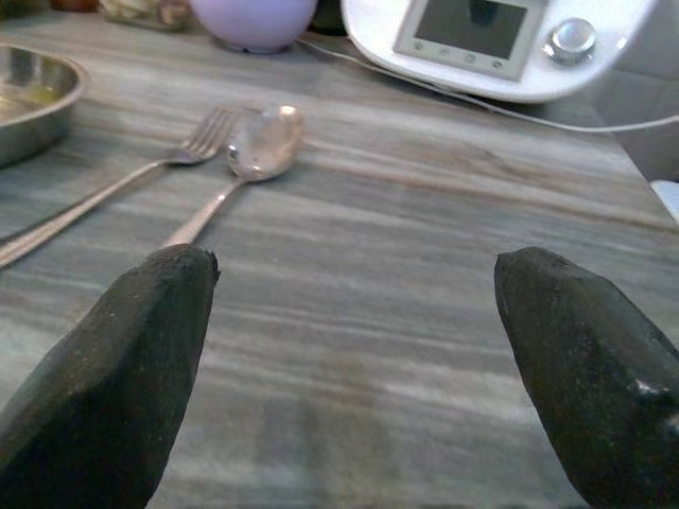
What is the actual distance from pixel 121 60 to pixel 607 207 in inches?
15.79

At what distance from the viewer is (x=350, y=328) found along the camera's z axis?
0.164 metres

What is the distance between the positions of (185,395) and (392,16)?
0.422 metres

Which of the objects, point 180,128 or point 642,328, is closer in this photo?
point 642,328

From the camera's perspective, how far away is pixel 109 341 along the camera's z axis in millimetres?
60

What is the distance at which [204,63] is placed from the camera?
1.321 ft

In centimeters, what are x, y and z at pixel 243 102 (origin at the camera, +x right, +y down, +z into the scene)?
(-7.6, -11.3, 33.5)

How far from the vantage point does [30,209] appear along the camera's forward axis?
0.634 feet

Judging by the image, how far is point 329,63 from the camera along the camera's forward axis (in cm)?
46.1

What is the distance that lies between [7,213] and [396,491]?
0.194 metres

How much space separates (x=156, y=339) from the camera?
67 mm

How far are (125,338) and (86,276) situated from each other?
0.125 meters

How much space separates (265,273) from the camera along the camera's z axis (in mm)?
182

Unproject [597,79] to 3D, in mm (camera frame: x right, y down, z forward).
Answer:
(221, -145, 371)

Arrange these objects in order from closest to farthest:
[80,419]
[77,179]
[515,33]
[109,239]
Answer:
[80,419]
[109,239]
[77,179]
[515,33]

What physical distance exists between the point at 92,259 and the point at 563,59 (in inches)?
15.30

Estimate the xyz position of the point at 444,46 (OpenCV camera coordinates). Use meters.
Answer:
(0.095, -0.186, 0.397)

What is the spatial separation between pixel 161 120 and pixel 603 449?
0.296 meters

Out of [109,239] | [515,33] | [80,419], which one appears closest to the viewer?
[80,419]

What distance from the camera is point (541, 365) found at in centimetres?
8.1

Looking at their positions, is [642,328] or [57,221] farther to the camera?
[57,221]

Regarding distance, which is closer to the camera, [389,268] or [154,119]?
[389,268]

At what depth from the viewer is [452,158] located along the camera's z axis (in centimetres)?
30.6
